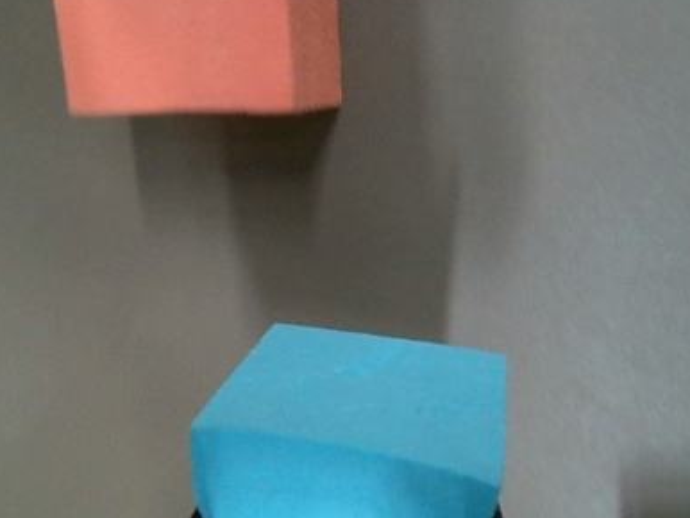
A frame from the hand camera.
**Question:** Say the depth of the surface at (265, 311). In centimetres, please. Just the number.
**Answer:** 25.0

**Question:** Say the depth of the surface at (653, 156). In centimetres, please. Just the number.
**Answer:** 20.9

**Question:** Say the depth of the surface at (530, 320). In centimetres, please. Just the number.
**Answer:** 23.0

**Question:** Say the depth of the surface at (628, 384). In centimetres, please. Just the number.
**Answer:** 22.9

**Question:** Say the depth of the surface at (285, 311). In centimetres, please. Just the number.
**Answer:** 24.9

